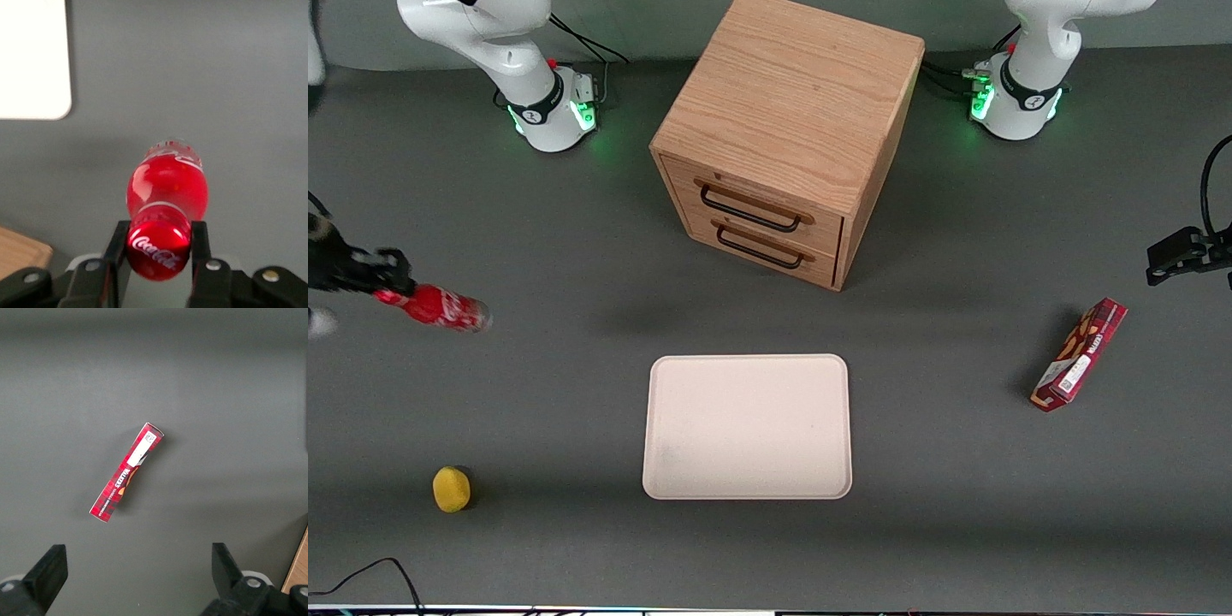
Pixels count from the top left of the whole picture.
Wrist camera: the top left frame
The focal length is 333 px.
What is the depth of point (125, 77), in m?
0.560
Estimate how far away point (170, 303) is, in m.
0.662
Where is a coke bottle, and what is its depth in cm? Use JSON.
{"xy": [163, 216], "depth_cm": 13.7}
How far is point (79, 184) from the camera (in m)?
0.602
